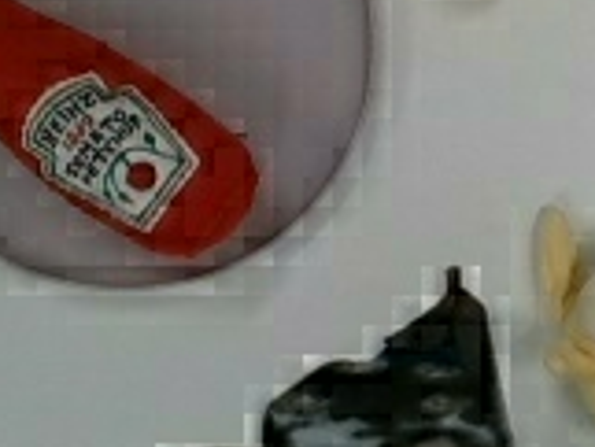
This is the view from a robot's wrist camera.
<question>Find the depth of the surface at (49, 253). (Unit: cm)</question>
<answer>58.9 centimeters</answer>
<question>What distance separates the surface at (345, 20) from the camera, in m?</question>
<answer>0.573 meters</answer>
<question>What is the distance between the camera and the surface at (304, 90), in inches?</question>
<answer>22.6 inches</answer>
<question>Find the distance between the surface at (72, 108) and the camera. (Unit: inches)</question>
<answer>21.1 inches</answer>
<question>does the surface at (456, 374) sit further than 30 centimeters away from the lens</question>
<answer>No</answer>
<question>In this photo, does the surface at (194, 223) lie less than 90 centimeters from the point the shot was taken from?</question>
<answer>Yes</answer>
